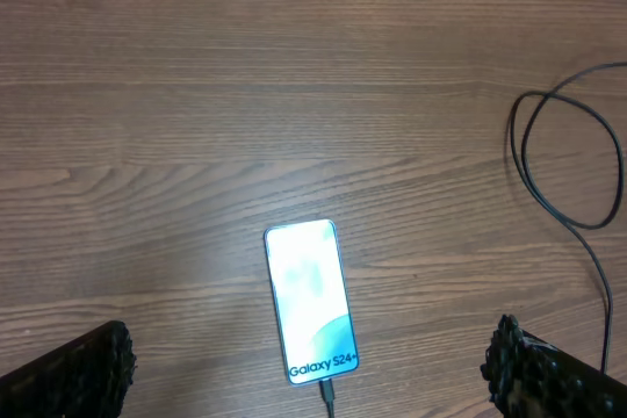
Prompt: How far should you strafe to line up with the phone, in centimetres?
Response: left by 1.0 cm

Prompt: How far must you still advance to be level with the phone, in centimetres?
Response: 24.9 cm

